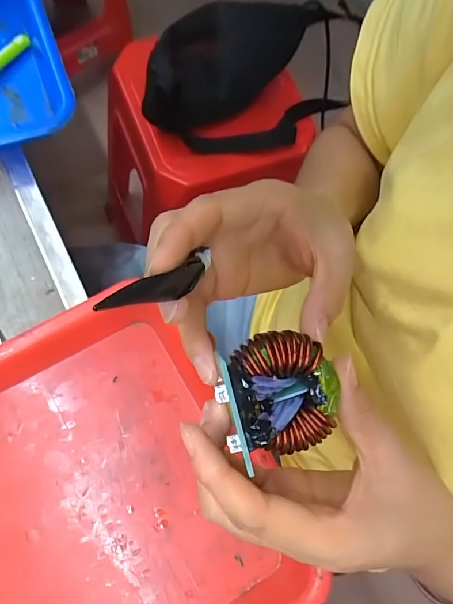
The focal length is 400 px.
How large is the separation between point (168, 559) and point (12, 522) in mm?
113

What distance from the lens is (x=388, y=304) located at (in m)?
0.253

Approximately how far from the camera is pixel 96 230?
1.247 metres

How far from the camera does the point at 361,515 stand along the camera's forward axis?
0.488 ft

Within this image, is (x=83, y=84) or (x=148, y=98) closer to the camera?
(x=148, y=98)

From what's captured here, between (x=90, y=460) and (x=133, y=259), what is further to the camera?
(x=133, y=259)

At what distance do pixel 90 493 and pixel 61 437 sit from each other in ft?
0.149

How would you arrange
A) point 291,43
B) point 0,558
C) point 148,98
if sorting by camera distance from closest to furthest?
1. point 0,558
2. point 148,98
3. point 291,43

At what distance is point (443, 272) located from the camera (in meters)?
0.219

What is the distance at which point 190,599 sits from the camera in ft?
0.802

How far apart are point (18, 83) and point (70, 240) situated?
865 millimetres

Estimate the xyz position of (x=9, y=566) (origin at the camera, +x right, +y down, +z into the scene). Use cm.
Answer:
(-14.9, 18.1, 23.5)

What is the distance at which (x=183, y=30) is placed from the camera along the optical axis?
2.009 ft

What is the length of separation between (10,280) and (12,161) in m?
0.109

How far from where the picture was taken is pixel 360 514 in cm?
14.9

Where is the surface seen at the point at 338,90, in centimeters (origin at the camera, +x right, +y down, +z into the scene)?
(17.7, -33.6, 72.9)

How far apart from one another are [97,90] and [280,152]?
1.013 meters

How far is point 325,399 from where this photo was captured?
15.4 centimetres

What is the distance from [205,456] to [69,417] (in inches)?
7.15

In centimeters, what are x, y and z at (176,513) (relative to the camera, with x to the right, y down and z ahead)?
(-3.6, 15.2, 26.4)

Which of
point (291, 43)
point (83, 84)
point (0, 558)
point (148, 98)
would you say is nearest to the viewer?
point (0, 558)

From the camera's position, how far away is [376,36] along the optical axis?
1.019ft
